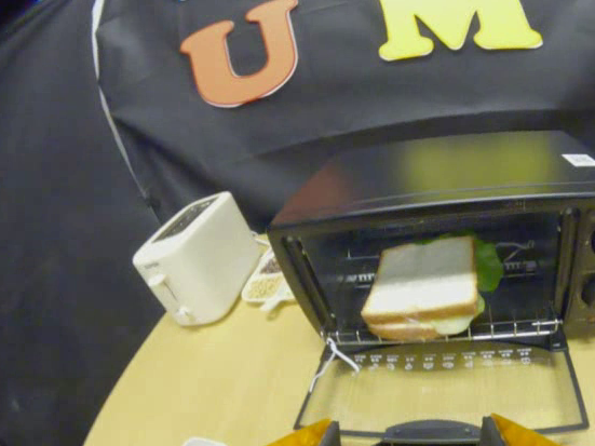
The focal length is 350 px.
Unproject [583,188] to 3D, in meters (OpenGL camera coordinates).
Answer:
(0.209, 0.043, -0.198)

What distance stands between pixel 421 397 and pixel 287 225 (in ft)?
0.736

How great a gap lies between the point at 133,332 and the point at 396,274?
0.934 m

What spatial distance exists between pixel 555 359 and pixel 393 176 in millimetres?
265

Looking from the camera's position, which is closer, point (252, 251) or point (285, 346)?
point (285, 346)

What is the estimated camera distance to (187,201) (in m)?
0.939

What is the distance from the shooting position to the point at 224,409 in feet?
1.151

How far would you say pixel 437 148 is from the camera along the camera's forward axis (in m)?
0.378

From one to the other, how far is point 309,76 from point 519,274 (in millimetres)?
630

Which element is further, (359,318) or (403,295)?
(359,318)

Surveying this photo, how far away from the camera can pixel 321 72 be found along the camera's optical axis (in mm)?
700

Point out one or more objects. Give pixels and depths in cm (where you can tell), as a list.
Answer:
- wire rack (519, 328)
- handle (429, 431): 22.4 cm
- sandwich (424, 293): 28.0 cm
- toaster oven (458, 219): 24.6 cm
- white toaster (198, 258): 50.0 cm

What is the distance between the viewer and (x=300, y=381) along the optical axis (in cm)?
35.3

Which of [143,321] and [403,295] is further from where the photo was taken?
[143,321]

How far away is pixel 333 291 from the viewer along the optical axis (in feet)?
1.237

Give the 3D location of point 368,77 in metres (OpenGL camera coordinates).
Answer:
(0.119, 0.359, -0.669)

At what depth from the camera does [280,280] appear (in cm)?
53.3

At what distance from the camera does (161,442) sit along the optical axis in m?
0.327
